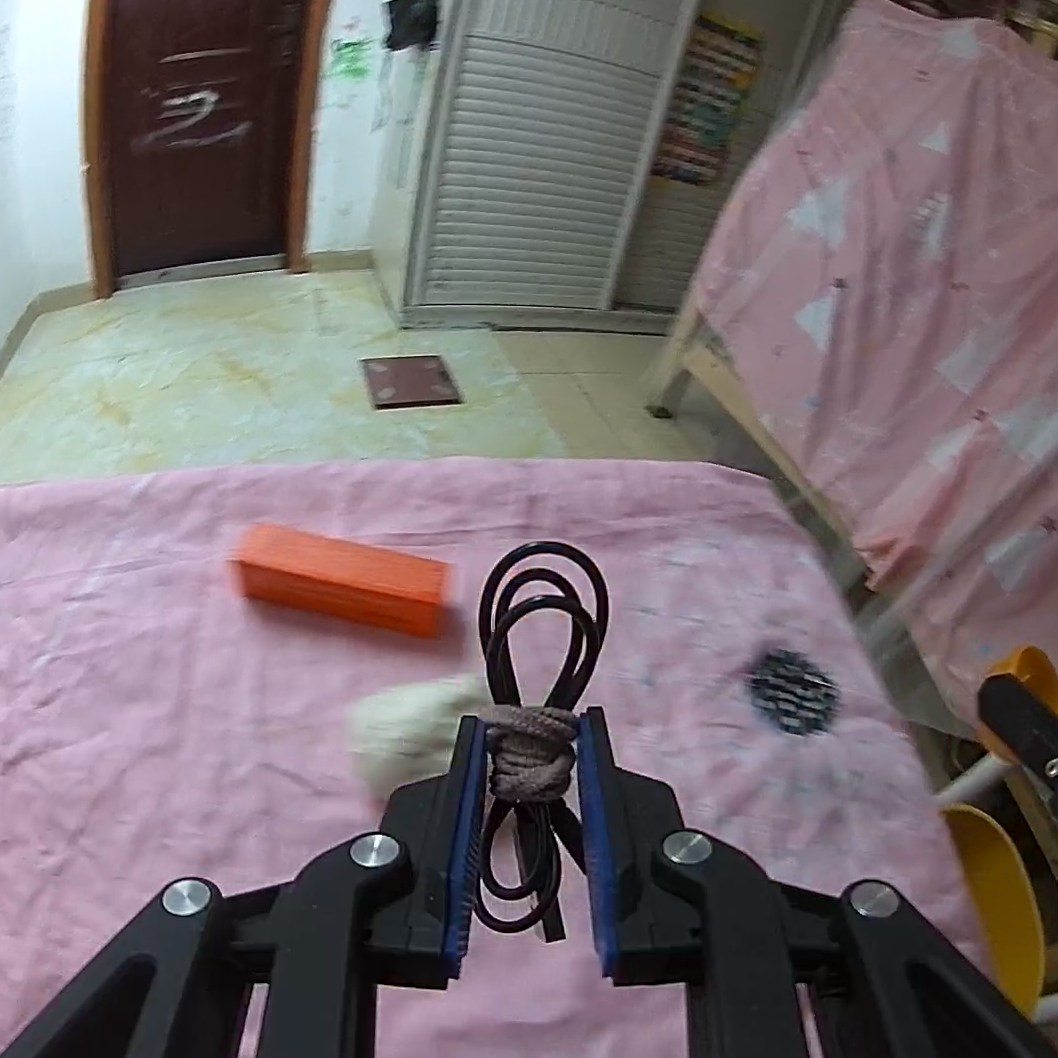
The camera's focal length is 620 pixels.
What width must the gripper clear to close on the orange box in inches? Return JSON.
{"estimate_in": 1.2}
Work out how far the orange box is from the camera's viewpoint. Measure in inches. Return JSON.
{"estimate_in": 9.4}
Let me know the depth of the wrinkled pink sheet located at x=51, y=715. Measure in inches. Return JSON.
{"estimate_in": 7.5}
